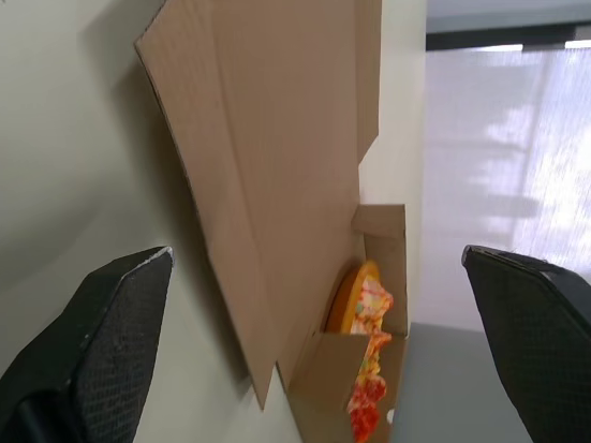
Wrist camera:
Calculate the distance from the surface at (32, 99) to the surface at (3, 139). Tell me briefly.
About 1.1 cm apart.
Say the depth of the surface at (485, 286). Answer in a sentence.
I'd say 9.4 cm.
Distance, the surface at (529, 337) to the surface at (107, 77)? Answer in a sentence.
I get 10.7 cm.
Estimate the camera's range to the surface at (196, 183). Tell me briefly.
Looks like 12.1 cm.
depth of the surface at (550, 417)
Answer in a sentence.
I'd estimate 7.1 cm.
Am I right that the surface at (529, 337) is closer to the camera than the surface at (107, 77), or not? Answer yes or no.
yes
